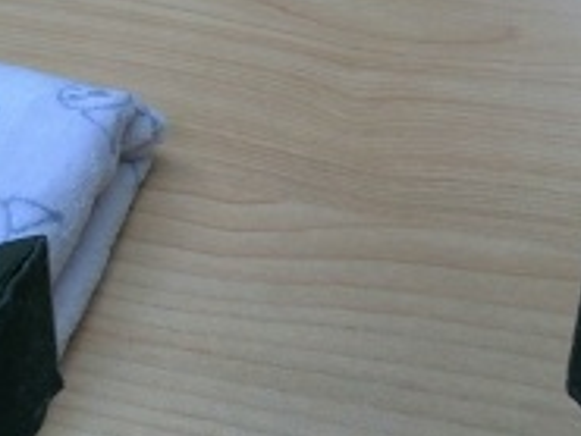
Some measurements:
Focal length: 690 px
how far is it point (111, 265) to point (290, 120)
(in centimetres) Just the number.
7.3

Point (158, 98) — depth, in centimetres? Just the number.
22.1

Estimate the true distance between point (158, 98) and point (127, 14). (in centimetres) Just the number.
4.9

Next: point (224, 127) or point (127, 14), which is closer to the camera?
point (224, 127)

